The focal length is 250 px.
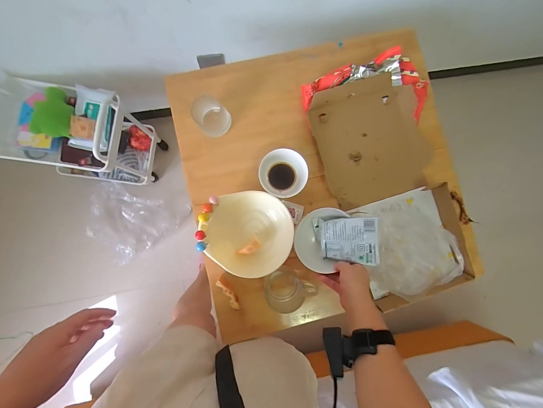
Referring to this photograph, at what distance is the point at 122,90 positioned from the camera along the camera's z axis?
3.106 ft

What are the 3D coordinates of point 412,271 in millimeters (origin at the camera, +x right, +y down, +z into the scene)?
(301, 144, 539)

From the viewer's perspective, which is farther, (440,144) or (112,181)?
(112,181)

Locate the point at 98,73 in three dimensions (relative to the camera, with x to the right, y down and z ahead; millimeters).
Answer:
(-599, -451, 874)

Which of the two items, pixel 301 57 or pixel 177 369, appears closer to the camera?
pixel 177 369

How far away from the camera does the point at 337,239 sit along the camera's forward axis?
1.766 ft

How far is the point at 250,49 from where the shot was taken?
2.947 feet

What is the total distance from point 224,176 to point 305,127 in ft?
0.779

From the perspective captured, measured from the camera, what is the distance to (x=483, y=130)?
5.593ft

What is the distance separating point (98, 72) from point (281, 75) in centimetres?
67.1

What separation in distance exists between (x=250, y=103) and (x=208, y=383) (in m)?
0.616

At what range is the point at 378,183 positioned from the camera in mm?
654

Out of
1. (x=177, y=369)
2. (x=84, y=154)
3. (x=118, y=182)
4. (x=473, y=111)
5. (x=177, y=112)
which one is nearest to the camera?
(x=177, y=369)

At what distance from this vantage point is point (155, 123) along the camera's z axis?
111.5 cm

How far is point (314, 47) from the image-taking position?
0.671 m

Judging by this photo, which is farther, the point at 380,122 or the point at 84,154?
the point at 84,154

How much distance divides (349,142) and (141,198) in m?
0.926

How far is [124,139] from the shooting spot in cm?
103.8

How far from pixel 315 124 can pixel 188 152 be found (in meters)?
0.326

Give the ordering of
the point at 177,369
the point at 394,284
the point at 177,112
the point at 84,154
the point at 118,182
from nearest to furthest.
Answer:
the point at 177,369, the point at 394,284, the point at 177,112, the point at 84,154, the point at 118,182

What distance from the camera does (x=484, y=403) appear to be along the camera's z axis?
0.668 m

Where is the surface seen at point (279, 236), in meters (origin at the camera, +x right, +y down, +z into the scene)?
(0.020, 0.076, 0.587)

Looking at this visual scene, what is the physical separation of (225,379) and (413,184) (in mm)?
603
